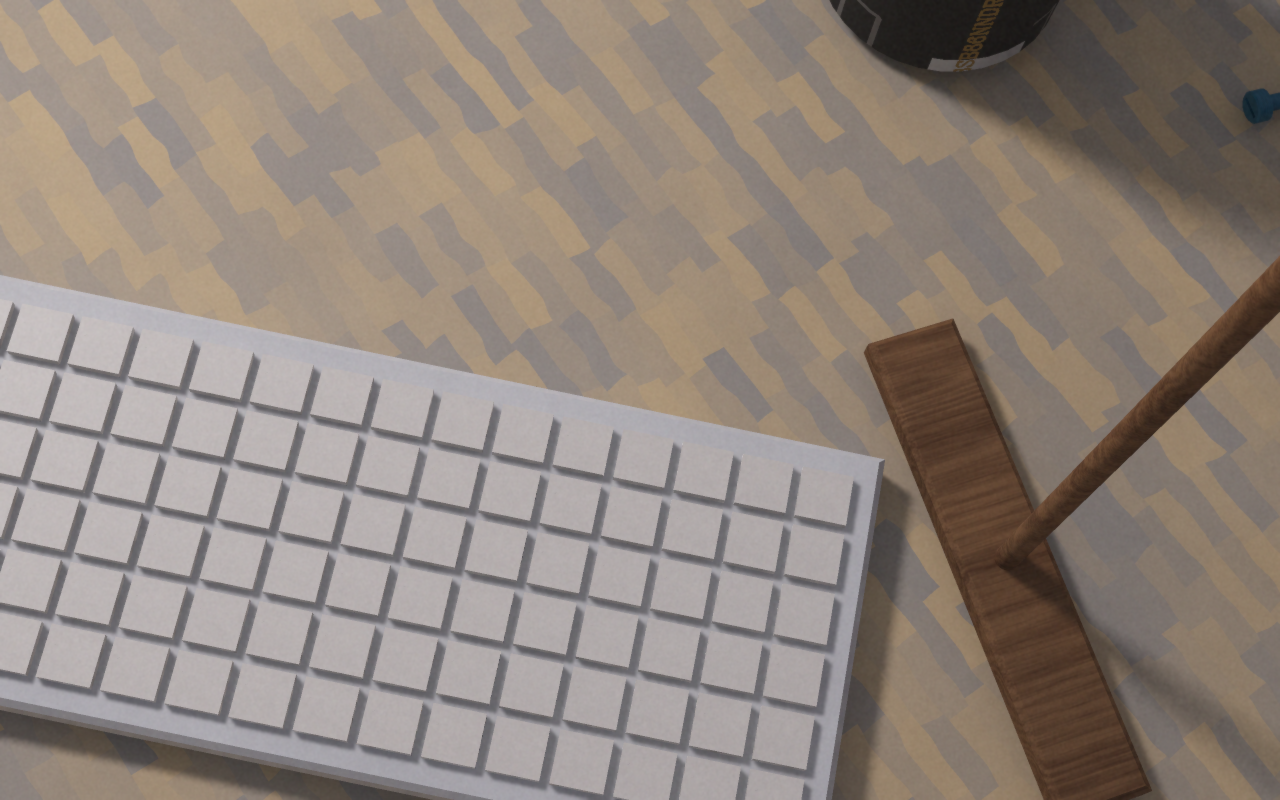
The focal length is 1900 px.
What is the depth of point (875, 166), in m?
0.65
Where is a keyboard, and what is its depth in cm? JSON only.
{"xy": [414, 567], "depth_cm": 57.3}
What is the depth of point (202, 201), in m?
0.62
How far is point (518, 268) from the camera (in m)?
0.62
